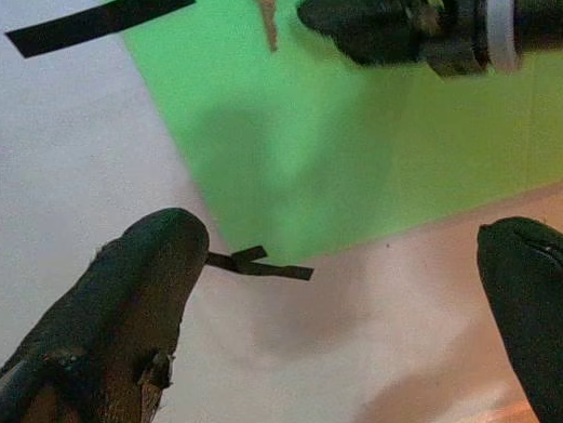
The camera is separated from the surface at (281,28) by 11.1 inches.
The estimated depth of the surface at (375,95) from the camera is 12.4 inches.
Going straight from the surface at (299,170) to the surface at (95,277) covers 11.1 inches.
The distance between the camera and the surface at (299,170) comes out to 13.7 inches.
From the lens, the surface at (354,76) is about 11.9 inches away.
The camera sees the surface at (211,214) at a depth of 14.4 inches.
